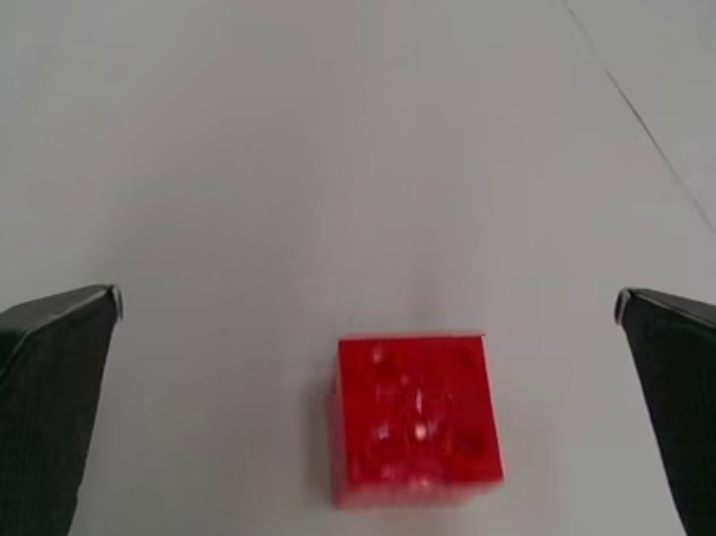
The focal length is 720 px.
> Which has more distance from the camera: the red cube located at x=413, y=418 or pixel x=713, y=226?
pixel x=713, y=226
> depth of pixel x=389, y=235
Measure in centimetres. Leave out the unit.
20.2
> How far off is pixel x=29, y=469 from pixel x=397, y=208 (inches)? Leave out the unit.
5.9
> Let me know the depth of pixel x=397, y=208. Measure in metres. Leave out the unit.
0.207
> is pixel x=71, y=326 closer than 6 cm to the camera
no
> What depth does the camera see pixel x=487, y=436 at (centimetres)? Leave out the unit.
14.2
